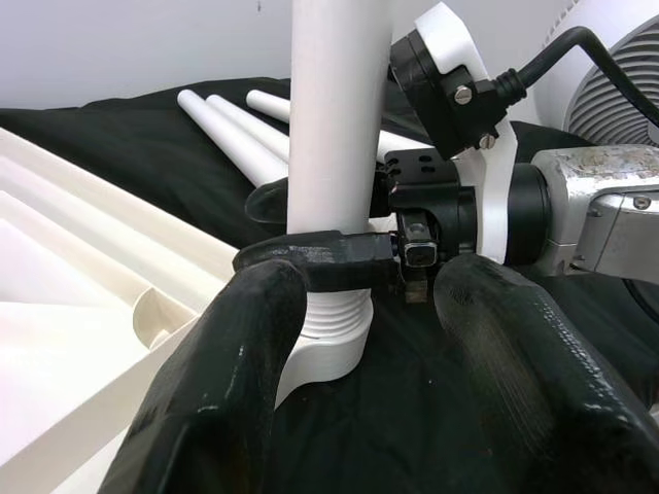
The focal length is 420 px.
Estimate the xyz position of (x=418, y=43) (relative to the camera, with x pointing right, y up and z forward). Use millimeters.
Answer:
(29, 70, 144)

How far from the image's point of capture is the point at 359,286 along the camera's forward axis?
16.9 cm

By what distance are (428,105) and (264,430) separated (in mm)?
123

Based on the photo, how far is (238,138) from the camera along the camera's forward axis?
398 mm

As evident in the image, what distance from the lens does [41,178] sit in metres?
0.319

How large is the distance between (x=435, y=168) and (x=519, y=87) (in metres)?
0.046

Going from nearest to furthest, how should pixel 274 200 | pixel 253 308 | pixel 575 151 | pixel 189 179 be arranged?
1. pixel 253 308
2. pixel 575 151
3. pixel 274 200
4. pixel 189 179

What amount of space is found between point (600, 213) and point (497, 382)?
5.00 inches

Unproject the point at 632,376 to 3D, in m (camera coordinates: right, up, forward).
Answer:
(0.165, -0.072, 0.232)

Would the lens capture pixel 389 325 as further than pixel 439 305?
Yes

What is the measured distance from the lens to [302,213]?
17.6cm

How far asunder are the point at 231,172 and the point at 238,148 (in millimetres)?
24

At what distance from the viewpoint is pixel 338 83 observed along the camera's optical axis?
0.481ft

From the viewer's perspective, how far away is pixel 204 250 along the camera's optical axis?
0.246m

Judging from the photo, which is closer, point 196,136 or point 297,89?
point 297,89

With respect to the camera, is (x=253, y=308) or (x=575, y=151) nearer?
(x=253, y=308)

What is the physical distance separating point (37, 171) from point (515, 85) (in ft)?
1.102

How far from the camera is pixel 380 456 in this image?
0.182 m

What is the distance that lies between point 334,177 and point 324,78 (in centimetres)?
3.7

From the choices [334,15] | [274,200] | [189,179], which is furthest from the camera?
[189,179]

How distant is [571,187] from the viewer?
16.3 centimetres

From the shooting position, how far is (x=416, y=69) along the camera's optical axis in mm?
144

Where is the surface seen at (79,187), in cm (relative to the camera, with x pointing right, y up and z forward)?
(-18.3, 4.2, 29.6)
